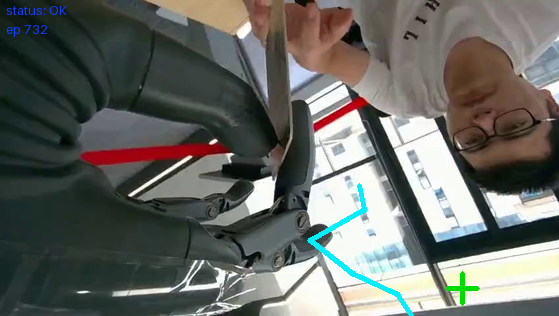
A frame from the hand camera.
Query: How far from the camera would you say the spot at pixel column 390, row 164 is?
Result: 3.14 m
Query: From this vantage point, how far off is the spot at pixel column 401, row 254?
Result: 3.43 m
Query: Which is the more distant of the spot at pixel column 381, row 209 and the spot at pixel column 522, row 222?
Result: the spot at pixel column 381, row 209
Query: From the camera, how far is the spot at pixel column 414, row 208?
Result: 3.07 m
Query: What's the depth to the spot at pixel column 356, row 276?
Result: 3.74 m
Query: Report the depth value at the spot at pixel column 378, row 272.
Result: 3.60 m
